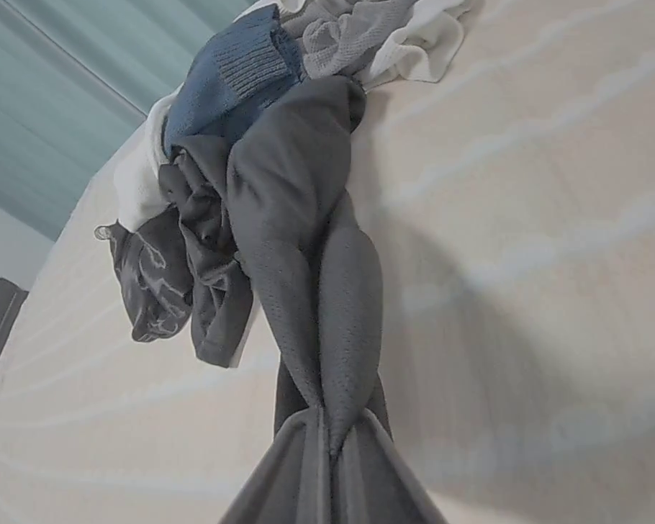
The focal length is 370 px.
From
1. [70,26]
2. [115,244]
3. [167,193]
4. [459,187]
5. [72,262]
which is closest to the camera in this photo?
[459,187]

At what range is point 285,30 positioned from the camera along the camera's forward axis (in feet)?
0.988

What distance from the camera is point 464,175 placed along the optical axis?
204 millimetres

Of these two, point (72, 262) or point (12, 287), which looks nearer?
point (72, 262)

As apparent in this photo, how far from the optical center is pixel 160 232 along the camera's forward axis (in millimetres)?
347

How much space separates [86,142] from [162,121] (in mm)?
1954

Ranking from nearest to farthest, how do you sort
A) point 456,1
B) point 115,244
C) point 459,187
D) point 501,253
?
point 501,253 → point 459,187 → point 456,1 → point 115,244

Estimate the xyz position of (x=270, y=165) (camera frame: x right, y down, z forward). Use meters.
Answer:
(-0.032, -0.053, 0.201)

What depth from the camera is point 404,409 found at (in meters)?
0.163

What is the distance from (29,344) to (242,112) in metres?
0.904

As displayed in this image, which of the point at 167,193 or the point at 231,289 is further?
the point at 167,193

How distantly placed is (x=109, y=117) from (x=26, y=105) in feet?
1.743

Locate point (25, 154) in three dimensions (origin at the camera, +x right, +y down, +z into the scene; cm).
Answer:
(-189.8, -62.5, 186.4)

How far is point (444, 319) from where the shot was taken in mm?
172

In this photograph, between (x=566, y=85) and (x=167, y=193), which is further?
(x=167, y=193)

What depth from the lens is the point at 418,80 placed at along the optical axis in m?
0.273

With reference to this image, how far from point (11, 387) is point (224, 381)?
0.929 meters

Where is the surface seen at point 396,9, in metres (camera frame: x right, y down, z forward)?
(0.060, -0.214, 0.273)

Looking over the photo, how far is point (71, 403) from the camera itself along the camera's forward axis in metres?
0.435

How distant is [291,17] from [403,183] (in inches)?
8.42

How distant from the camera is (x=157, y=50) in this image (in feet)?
4.643

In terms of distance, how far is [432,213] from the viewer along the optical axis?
20.7 centimetres

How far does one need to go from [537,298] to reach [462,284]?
0.037 metres
